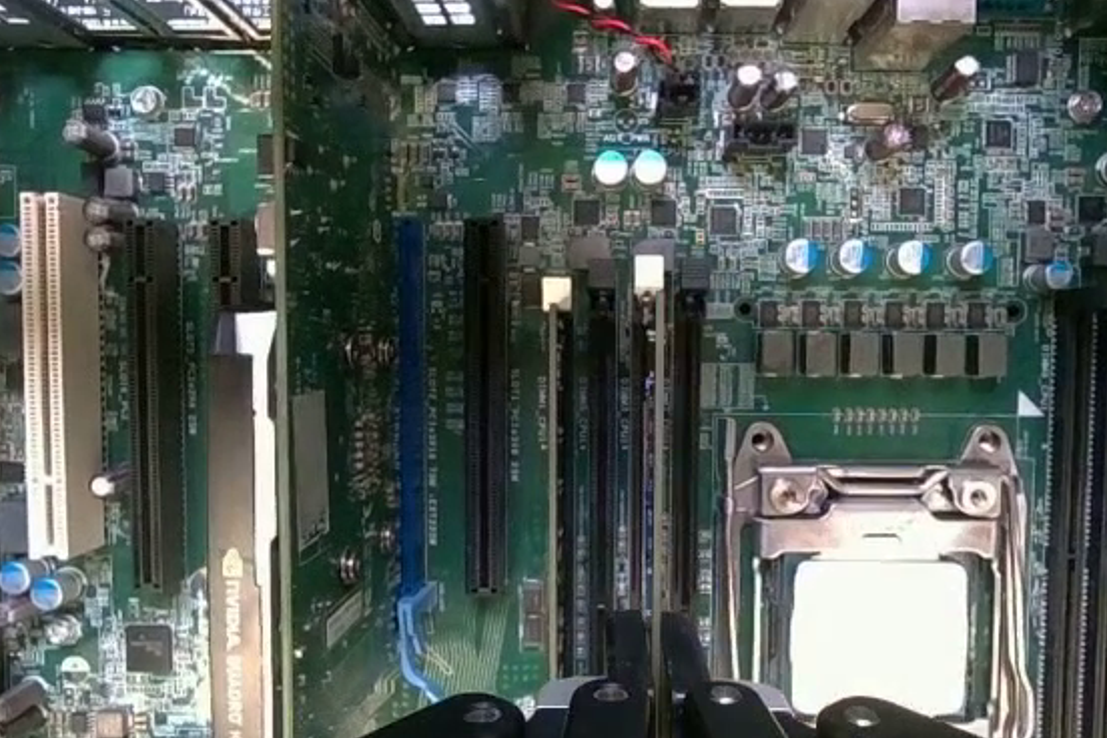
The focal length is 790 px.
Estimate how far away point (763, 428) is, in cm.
19.3
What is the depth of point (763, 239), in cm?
19.2
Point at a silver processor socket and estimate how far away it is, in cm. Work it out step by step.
Pixel: (879, 608)
Edges: (759, 586), (1025, 586)
Span in pixels = 1025 - 759 = 266 px
Physical span ≈ 6.5 cm
Distance from the camera = focal length · physical span / span in pixels = 790 · 6.5 / 266 = 19.3 cm
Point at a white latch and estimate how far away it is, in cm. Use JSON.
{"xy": [652, 271], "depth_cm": 17.4}
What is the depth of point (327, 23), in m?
0.139
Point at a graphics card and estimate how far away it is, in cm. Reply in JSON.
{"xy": [241, 546], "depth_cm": 12.7}
